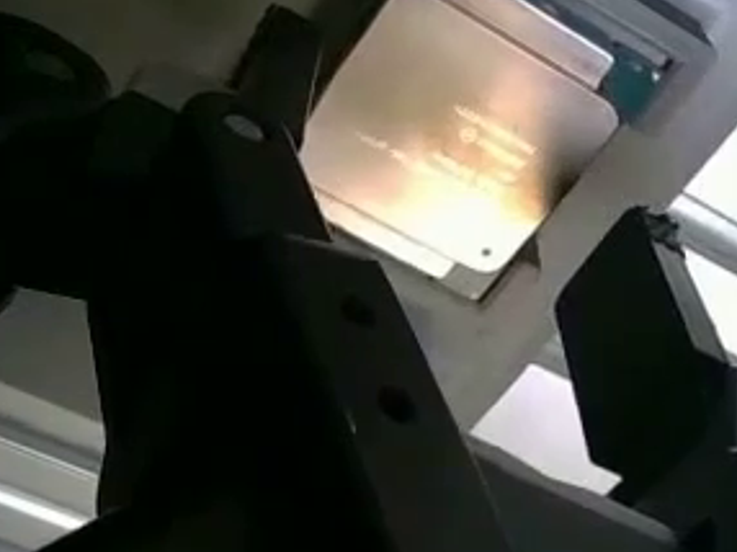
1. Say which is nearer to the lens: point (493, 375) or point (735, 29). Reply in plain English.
I'd say point (735, 29).
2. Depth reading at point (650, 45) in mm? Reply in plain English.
152 millimetres from the camera.
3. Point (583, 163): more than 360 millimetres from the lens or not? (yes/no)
no
